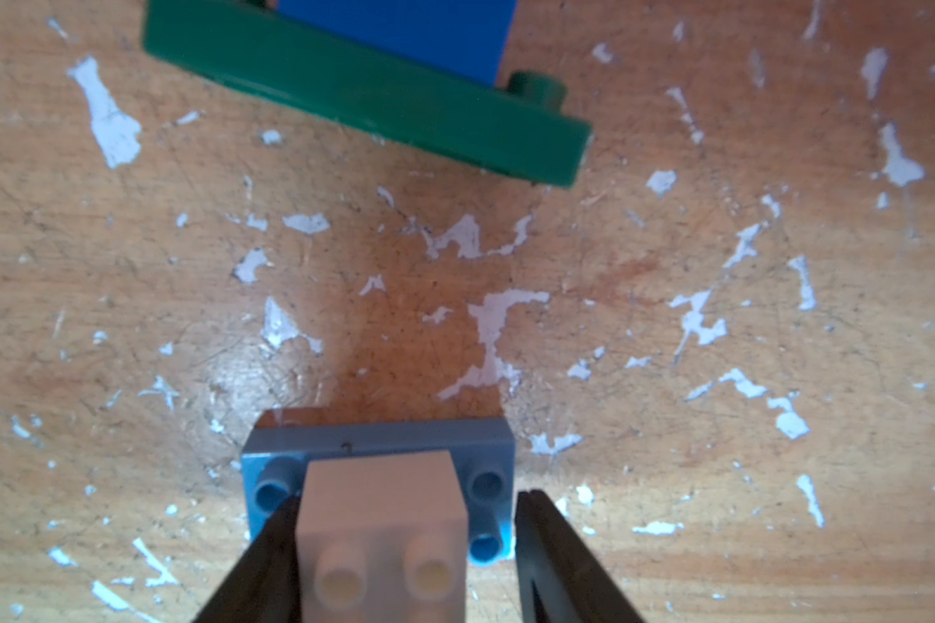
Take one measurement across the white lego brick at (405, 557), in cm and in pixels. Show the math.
Real size: about 3.0 cm
Endpoints: (298, 560), (465, 556)
Size in pixels = sqrt((465 - 298)^2 + (560 - 556)^2) = 167 px
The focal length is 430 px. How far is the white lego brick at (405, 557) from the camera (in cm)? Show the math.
Depth = focal length * real size / size in pixels = 430 * 3.0 / 167 = 7.7 cm
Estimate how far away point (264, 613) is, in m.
0.07
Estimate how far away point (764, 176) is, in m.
0.10
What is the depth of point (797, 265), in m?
0.10
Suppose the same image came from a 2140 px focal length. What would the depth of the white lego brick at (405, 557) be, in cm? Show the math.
Depth = focal length * real size / size in pixels = 2140 * 3.0 / 167 = 38.4 cm
